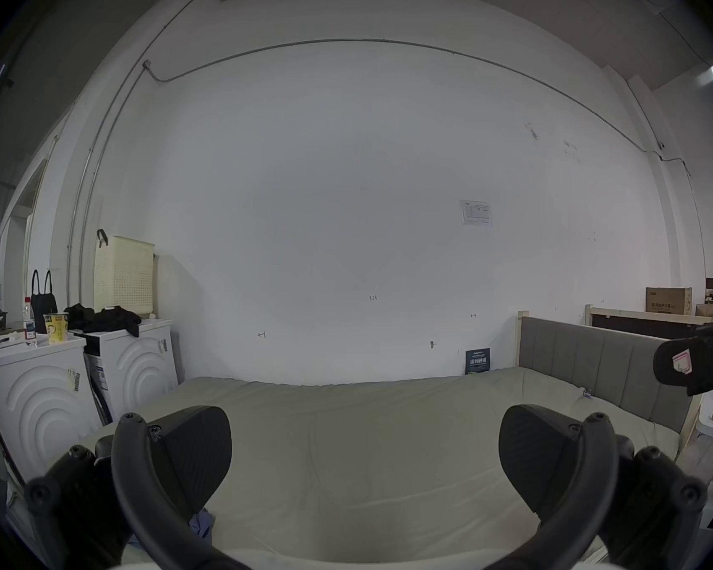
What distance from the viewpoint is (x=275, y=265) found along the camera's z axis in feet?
4.25

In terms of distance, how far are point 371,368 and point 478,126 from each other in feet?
5.99

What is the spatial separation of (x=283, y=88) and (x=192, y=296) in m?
1.59

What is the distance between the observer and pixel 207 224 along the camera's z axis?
1.29 m

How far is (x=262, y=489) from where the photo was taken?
42.5cm

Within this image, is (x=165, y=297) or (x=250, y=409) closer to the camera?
(x=250, y=409)

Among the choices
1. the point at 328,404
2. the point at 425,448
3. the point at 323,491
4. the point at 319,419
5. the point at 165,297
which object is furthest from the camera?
the point at 165,297

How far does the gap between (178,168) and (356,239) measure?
4.689 ft

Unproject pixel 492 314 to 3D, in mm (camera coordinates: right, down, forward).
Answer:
(842, 181, 1313)

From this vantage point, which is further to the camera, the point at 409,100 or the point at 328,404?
the point at 409,100

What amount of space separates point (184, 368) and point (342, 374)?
3.518 feet

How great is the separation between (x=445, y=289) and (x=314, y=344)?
31.78 inches

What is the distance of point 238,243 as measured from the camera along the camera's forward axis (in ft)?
4.24

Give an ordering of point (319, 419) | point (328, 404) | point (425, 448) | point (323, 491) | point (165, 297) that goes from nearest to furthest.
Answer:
point (323, 491) < point (425, 448) < point (319, 419) < point (328, 404) < point (165, 297)

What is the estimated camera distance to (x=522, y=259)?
52.26 inches

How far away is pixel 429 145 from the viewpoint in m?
1.33

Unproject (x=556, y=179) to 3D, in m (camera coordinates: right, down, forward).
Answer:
(1.600, -0.876, 1.346)

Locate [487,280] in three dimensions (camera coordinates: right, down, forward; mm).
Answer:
(801, -30, 1319)

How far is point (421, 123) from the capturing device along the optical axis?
133.5 centimetres

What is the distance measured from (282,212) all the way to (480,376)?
4.800 ft

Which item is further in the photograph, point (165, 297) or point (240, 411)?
point (165, 297)

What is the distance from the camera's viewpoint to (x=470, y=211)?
1.33m

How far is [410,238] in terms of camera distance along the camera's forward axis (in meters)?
1.32
